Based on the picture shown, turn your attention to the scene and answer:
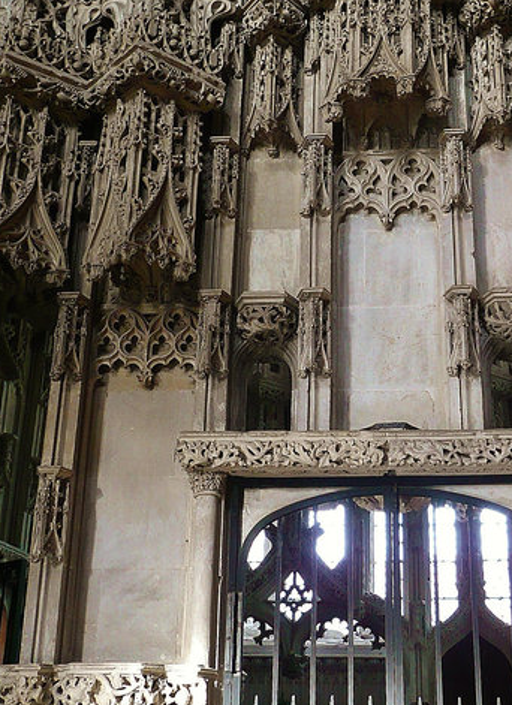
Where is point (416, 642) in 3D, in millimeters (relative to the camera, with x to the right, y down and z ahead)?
(1493, 2683, 10020)

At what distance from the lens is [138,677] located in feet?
26.1

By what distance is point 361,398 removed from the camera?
30.0ft

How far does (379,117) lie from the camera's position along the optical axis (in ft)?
32.7

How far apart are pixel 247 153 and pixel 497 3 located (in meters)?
2.70

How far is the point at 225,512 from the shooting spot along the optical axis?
8.85 meters

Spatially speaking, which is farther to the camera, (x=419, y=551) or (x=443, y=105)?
(x=419, y=551)

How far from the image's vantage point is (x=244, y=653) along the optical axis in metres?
9.72

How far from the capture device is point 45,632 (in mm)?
8442

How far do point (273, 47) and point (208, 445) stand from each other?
3953 millimetres

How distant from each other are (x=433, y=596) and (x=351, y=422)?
1564 mm

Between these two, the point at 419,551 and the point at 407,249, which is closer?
the point at 407,249

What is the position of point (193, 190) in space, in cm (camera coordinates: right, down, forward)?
(-54, -141, 931)

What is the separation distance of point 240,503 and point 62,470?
1466 mm

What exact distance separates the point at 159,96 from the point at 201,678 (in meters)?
4.90

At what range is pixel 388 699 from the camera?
27.4 ft

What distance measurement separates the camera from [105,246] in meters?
9.06

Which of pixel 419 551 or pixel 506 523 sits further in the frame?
pixel 419 551

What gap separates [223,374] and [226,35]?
343 cm

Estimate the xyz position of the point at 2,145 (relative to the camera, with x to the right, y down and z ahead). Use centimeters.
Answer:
(-219, -179, 935)

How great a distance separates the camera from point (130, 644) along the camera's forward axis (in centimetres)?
863
